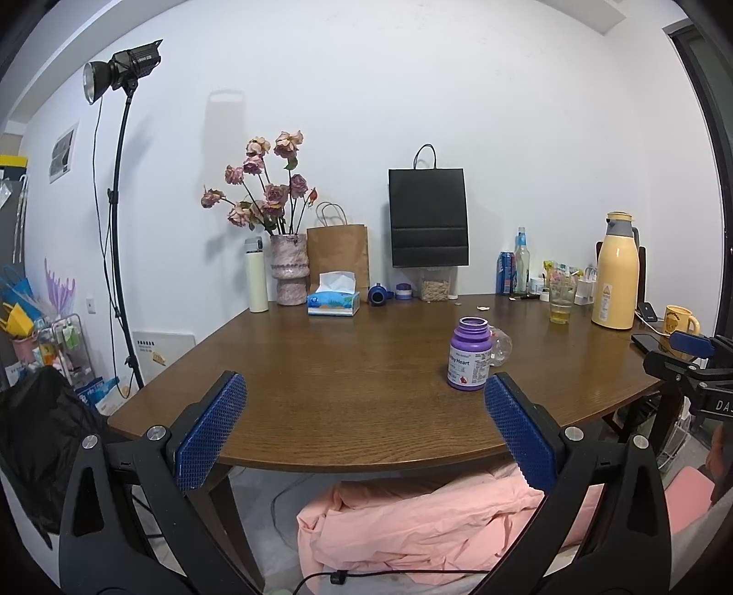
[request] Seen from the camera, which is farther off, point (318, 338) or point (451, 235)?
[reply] point (451, 235)
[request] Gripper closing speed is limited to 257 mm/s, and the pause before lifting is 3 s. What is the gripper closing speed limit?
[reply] 257 mm/s
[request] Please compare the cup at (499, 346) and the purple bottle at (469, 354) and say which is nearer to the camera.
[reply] the purple bottle
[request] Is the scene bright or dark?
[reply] Bright
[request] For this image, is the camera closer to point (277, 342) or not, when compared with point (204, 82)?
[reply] yep
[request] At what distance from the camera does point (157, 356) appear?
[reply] 1065 millimetres
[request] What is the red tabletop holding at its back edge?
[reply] The tabletop is brown, not red; it holds bags, a vase and other items
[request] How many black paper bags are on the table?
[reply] One black bag
